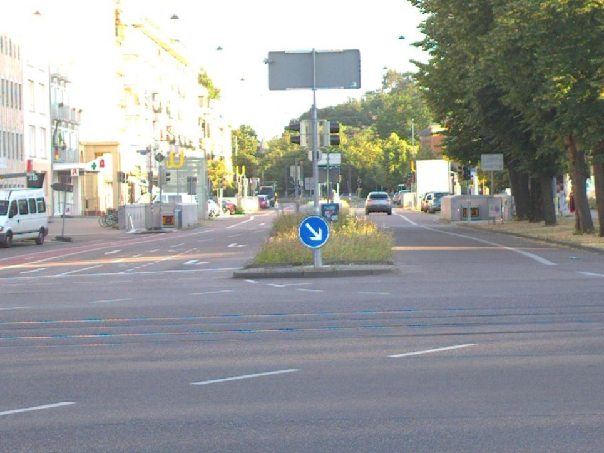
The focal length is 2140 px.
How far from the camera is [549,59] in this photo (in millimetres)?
63756

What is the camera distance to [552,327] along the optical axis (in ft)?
75.9

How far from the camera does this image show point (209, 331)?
2426cm

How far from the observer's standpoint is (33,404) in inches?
642

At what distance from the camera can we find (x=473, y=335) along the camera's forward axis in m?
22.5

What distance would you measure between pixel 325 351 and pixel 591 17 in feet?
133

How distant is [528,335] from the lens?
22.2 metres

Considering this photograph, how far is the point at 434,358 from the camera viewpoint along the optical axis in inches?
778

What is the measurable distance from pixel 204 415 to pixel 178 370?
140 inches

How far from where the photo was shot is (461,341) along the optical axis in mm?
21559

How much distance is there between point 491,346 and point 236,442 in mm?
7528

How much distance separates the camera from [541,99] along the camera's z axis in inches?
2900

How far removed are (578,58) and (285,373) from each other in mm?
42293

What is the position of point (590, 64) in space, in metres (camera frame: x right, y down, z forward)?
(8.01, -4.46, 59.35)

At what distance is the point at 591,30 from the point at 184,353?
40.4m

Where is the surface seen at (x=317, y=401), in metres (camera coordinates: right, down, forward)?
(0.11, 1.31, 16.22)

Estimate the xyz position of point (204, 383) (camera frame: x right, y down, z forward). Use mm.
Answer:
(-808, 1288, 17724)

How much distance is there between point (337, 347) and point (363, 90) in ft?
83.4
